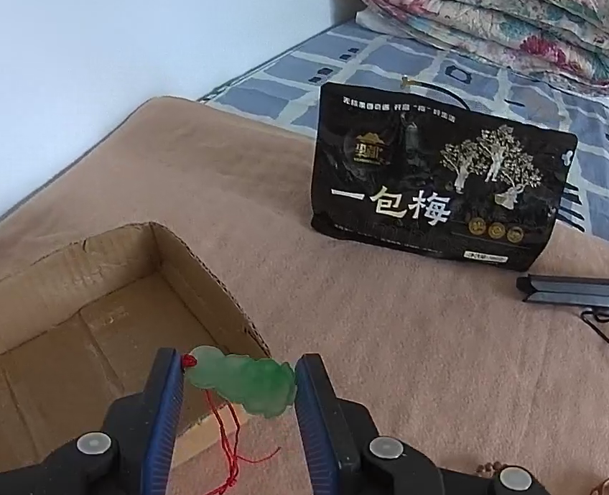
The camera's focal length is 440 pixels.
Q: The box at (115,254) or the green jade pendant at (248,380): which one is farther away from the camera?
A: The box is the more distant one.
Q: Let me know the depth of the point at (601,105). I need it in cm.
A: 84.3 centimeters from the camera.
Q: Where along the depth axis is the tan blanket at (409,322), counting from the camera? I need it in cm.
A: Maybe 36.4 centimeters.
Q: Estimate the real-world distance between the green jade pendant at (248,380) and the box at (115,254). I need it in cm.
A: Just about 25.6 centimeters.
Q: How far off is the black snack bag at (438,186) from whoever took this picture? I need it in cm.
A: It's 38.4 centimeters away.
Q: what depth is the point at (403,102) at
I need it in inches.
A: I'd say 13.7 inches.
